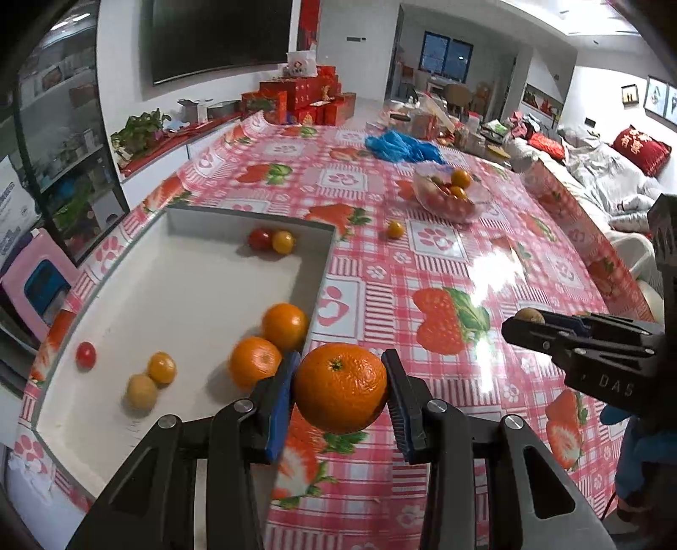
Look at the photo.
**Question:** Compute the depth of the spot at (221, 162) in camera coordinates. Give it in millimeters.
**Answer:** Estimated at 397 mm.

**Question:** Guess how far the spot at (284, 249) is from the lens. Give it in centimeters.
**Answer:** About 25.2 cm from the camera.

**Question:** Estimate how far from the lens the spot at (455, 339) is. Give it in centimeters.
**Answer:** Roughly 21.8 cm.

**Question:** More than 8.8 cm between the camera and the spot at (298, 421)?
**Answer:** yes

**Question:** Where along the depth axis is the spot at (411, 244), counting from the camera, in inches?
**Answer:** 11.8 in from the camera.

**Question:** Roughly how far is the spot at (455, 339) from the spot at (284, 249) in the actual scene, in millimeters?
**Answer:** It's about 184 mm.

